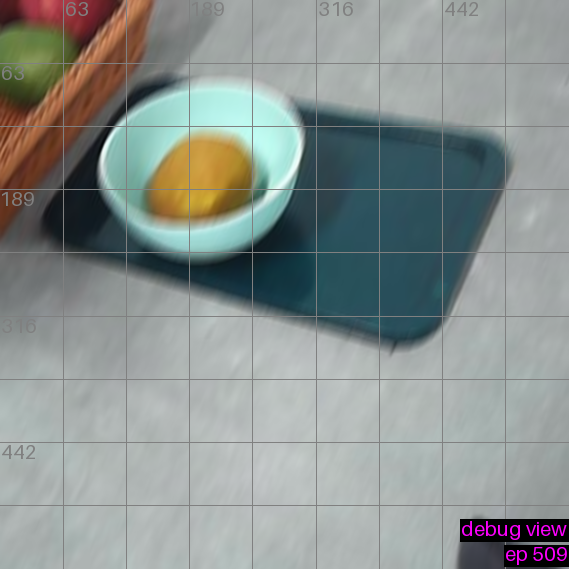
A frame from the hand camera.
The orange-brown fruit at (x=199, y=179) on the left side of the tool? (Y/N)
N
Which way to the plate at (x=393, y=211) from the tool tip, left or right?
For the plate at (x=393, y=211), it's right.
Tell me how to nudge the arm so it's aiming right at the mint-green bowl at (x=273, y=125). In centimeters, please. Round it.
Go 6 centimeters to the right and 4 centimeters up.
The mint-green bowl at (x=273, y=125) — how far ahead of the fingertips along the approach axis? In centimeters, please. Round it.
38 centimeters ahead.
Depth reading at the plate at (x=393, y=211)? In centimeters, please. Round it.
Its depth is about 47 centimeters.
